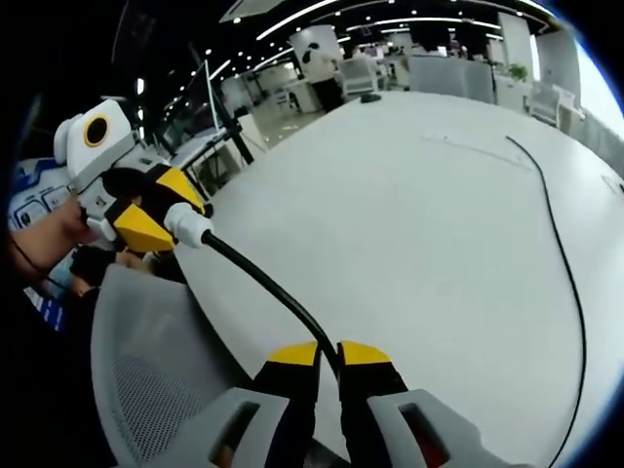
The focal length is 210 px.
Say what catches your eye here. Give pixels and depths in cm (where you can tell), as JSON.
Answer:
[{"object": "cable", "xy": [263, 277]}, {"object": "gland", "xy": [191, 225], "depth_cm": 9.7}, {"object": "mesh chair", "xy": [156, 391]}]

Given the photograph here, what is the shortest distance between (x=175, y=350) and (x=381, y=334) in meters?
0.267

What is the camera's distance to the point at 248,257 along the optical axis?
323mm

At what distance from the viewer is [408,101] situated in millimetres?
665

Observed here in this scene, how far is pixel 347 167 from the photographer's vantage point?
0.413 metres

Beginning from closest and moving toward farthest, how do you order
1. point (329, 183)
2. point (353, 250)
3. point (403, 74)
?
point (353, 250) → point (329, 183) → point (403, 74)

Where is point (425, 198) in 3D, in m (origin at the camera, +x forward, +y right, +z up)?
(0.291, 0.164, 0.070)

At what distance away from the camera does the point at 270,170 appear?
0.523 meters

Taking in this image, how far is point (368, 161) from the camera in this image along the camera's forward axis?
0.406 metres

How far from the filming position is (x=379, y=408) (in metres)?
0.046

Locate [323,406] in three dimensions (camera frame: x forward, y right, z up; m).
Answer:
(0.156, 0.002, -0.161)

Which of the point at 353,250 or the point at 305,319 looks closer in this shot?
the point at 305,319

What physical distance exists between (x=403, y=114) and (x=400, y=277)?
609 mm

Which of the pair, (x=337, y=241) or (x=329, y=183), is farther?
(x=329, y=183)

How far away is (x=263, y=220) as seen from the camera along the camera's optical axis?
1.233 ft

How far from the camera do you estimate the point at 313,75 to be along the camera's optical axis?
8.357 feet

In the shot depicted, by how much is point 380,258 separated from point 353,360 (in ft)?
0.597

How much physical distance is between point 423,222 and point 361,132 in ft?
1.293
